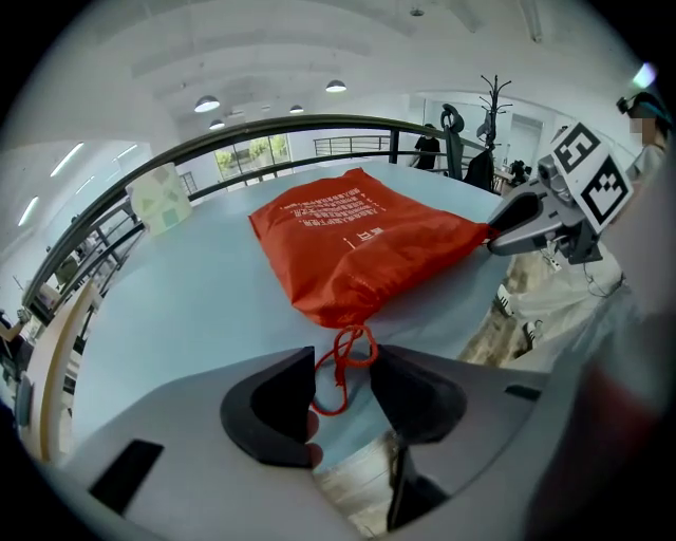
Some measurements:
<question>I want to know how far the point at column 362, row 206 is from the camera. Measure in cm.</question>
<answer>Approximately 25.7 centimetres</answer>
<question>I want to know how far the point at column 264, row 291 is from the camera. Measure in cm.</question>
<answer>Approximately 15.6 centimetres</answer>
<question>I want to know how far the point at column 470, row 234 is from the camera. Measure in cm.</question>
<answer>Approximately 16.0 centimetres</answer>
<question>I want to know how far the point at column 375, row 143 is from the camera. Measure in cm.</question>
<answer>Approximately 414.8 centimetres</answer>
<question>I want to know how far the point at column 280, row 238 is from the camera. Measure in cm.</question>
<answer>Approximately 17.6 centimetres</answer>
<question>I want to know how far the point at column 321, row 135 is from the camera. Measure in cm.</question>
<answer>Approximately 498.4 centimetres</answer>
